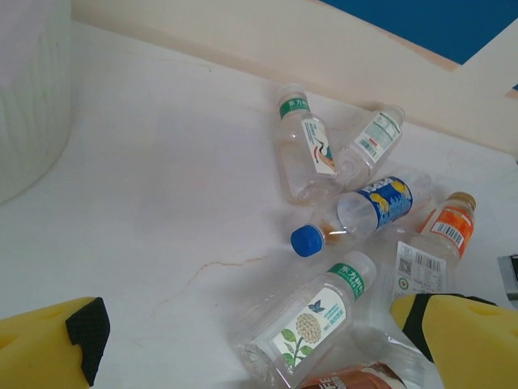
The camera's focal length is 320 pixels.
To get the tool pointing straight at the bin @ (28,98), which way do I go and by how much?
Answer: Left: 15 centimetres and up: 4 centimetres
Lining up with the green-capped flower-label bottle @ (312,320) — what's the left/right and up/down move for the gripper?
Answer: Right: 4 centimetres and down: 14 centimetres
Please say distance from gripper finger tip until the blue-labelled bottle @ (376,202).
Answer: 30 centimetres
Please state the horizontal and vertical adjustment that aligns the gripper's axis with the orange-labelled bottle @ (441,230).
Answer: Right: 24 centimetres and down: 15 centimetres
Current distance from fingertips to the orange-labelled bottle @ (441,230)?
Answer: 40 centimetres
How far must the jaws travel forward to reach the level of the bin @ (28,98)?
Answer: 13 centimetres
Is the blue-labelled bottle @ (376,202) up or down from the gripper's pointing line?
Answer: Down
